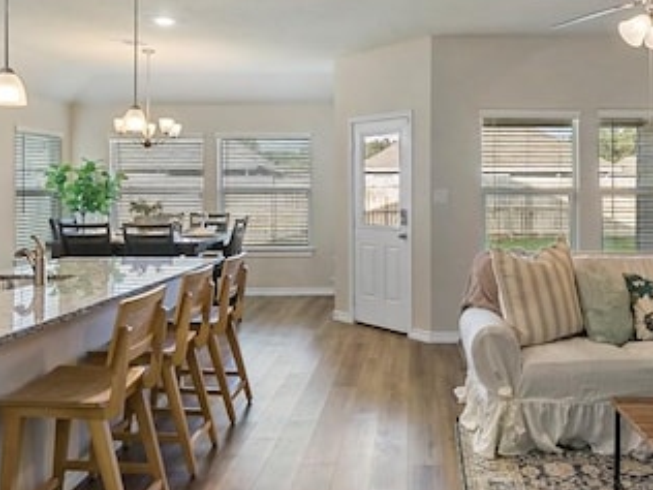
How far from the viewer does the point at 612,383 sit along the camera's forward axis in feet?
10.7

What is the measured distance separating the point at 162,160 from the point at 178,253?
120 inches

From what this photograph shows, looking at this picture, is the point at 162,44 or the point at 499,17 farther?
the point at 162,44

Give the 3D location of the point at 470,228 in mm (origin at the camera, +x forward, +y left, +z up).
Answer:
(5789, -1264, 148)

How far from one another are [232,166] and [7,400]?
6112mm

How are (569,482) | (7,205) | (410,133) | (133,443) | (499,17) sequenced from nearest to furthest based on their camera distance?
(569,482)
(133,443)
(499,17)
(410,133)
(7,205)

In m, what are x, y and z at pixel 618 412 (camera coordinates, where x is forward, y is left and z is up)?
(2.73, -1.21, -0.69)

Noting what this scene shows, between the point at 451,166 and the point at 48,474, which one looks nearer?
the point at 48,474

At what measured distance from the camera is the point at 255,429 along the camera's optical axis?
3.97 metres

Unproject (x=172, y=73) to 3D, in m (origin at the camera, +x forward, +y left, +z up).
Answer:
(7.78, 1.71, 1.96)

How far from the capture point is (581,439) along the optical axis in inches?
133

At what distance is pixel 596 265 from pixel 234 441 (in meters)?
2.25

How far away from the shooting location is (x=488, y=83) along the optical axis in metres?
5.63

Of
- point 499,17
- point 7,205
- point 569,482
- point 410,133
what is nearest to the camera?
point 569,482

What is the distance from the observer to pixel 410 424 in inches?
154

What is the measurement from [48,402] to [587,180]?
4.60 meters

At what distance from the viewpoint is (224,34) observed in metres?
5.76

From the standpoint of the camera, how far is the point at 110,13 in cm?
516

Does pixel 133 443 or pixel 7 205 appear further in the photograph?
pixel 7 205

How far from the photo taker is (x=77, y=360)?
11.2ft

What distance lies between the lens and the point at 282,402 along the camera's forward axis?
174 inches

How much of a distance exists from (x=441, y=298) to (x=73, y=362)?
326cm

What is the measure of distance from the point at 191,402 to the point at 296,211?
4.24 m
